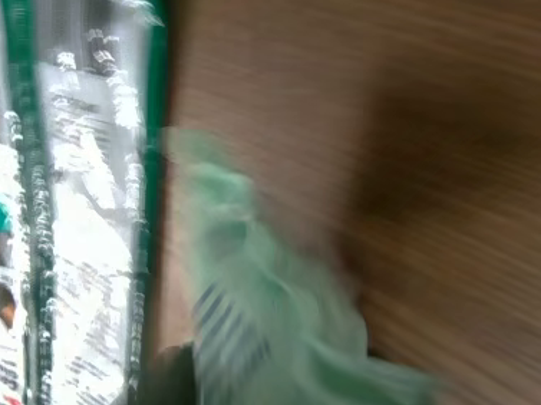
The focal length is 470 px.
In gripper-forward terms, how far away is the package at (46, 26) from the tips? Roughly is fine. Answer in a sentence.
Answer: Ignoring sideways offset, the package at (46, 26) is ahead of the fingertips along the tool axis by 10 centimeters.
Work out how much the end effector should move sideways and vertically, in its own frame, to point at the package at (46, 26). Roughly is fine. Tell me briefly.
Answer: Go 8 centimeters to the left and 6 centimeters up.
